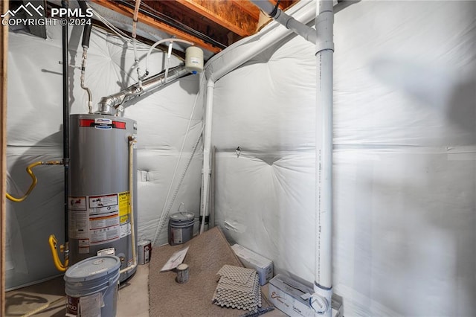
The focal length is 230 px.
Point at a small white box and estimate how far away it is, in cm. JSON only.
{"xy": [255, 263], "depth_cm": 182.2}
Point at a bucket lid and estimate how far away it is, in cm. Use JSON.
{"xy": [93, 268], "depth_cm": 137.2}
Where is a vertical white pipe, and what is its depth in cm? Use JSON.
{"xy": [206, 153], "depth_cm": 242.6}
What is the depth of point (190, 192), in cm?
253.2
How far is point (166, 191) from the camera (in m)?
2.362
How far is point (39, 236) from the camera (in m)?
1.769
